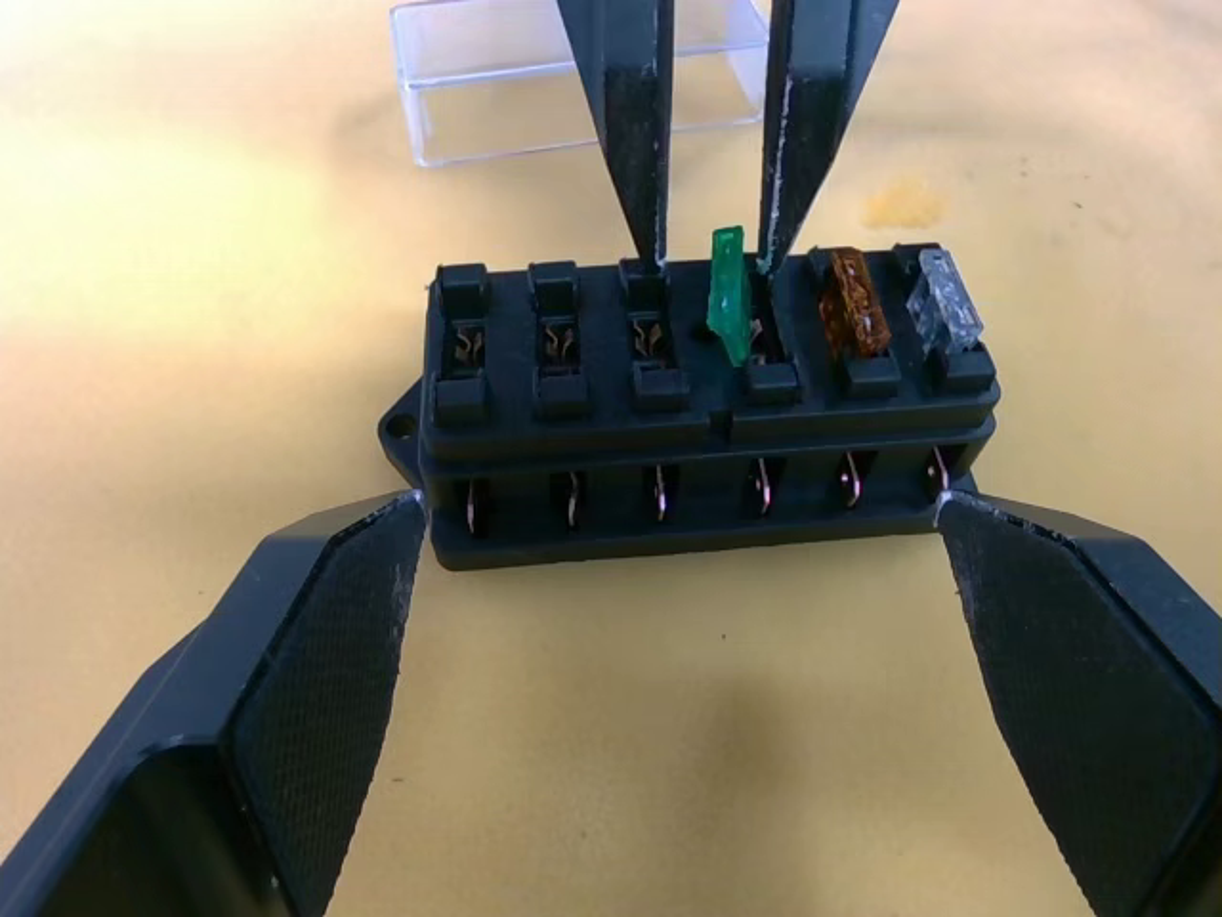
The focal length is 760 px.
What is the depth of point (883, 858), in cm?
11.4
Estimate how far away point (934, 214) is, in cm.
19.5
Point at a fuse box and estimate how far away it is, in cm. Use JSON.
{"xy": [697, 413], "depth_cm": 12.6}
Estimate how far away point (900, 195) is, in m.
0.197
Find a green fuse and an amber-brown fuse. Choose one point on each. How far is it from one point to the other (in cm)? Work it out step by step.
Green fuse: at (730, 298), depth ≈ 13.1 cm
Amber-brown fuse: at (848, 302), depth ≈ 13.3 cm
Difference in the image plane ≈ 2.1 cm
Depth difference = 13.3 - 13.1 = 0.2 cm
Total distance = √(difference in the image plane² + depth difference²) = √(2.1² + 0.2²) = 2.1 cm
